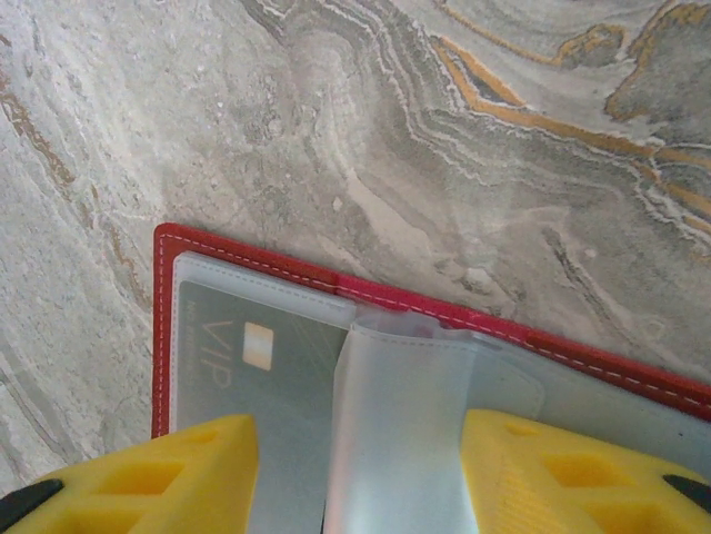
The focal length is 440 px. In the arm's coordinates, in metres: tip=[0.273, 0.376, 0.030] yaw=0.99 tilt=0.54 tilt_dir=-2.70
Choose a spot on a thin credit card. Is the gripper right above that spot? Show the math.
Thin credit card: at (256, 358)
Spot straight below the gripper: (365, 428)
Offset right in the picture ≈ -0.030 m
Offset up in the picture ≈ 0.010 m
Picture right, in the arm's axes = (cos(yaw), sin(yaw)) = (cos(0.99), sin(0.99)) = (0.549, 0.836)
Picture up, in the arm's axes = (-sin(yaw), cos(yaw)) = (-0.836, 0.549)
Move = offset right × picture right + offset up × picture up = -0.030 × (0.549, 0.836) + 0.010 × (-0.836, 0.549) = (-0.025, -0.020) m
Goal = tip + move = (0.273, 0.376) + (-0.025, -0.020) = (0.248, 0.356) m
Distance to move = √((-0.025)² + (-0.020)²) = 0.032 m
Lined up (within 0.02 m)? 0.032 ≥ 0.02, so no
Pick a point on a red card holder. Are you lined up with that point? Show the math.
Red card holder: at (668, 388)
Spot straight below the gripper: (365, 428)
Offset right in the picture ≈ 0.055 m
Offset up in the picture ≈ 0.015 m
Picture right, in the arm's axes = (cos(yaw), sin(yaw)) = (cos(0.99), sin(0.99)) = (0.549, 0.836)
Picture up, in the arm's axes = (-sin(yaw), cos(yaw)) = (-0.836, 0.549)
Move = offset right × picture right + offset up × picture up = 0.055 × (0.549, 0.836) + 0.015 × (-0.836, 0.549) = (0.018, 0.054) m
Goal = tip + move = (0.273, 0.376) + (0.018, 0.054) = (0.291, 0.430) m
Distance to move = √(0.018² + 0.054²) = 0.057 m
Lined up (within 0.02 m)? 0.057 ≥ 0.02, so no
